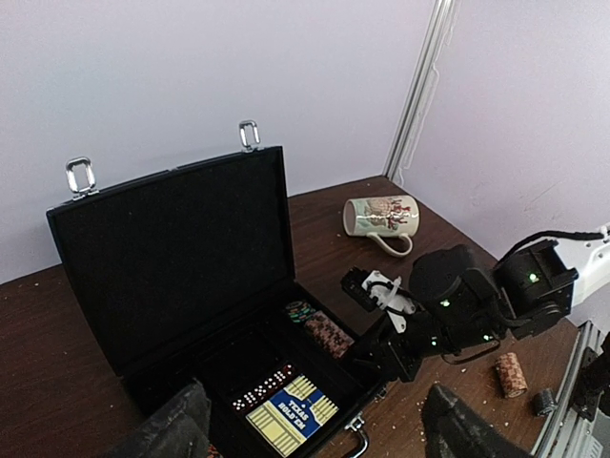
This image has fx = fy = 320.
Depth estimate for the point at (367, 299), please. Answer in inches. -> 14.2
Taking 7 inches as the threshold, is the point at (173, 209) beyond it from the camera? -> yes
How far away does the white mug sit from the point where this was shot, in inches? -> 24.6
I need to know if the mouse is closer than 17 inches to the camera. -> no mouse visible
